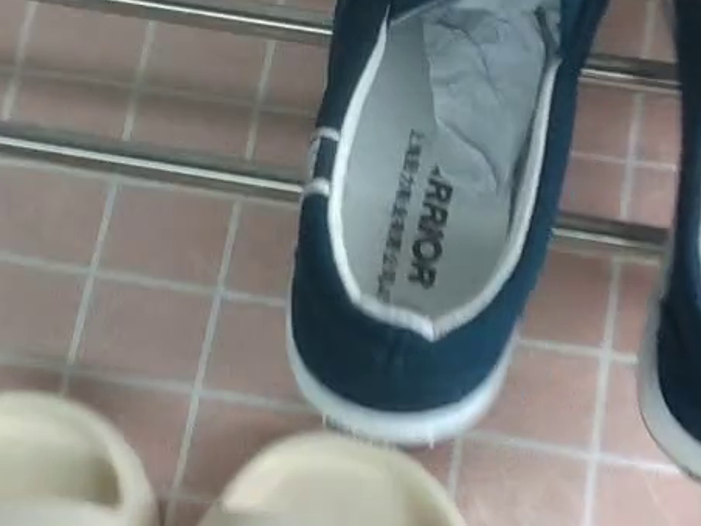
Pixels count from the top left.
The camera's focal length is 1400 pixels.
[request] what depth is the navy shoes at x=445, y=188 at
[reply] 0.40 metres.
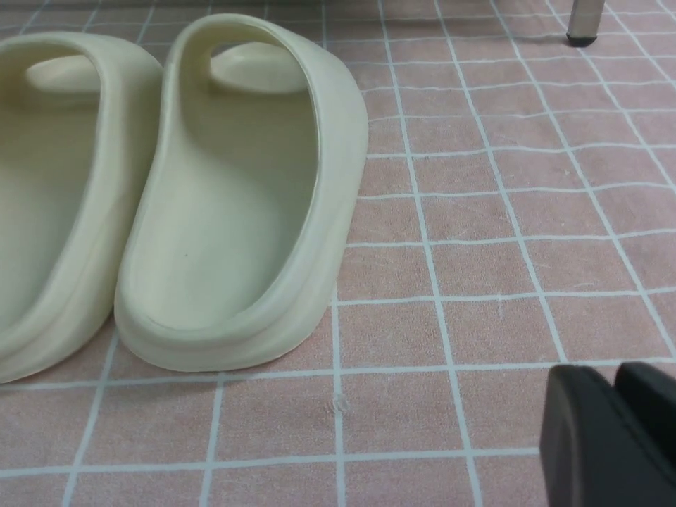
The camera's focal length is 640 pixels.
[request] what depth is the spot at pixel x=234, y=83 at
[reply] 0.42 metres.
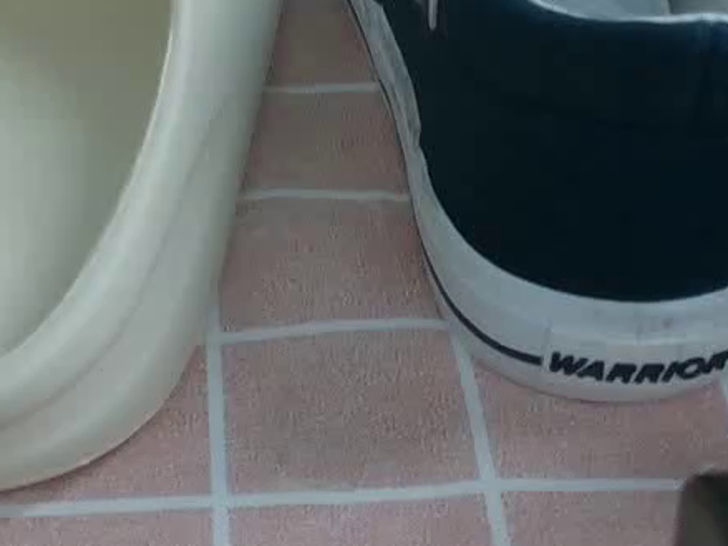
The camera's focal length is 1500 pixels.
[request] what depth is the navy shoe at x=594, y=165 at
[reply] 0.26 metres.
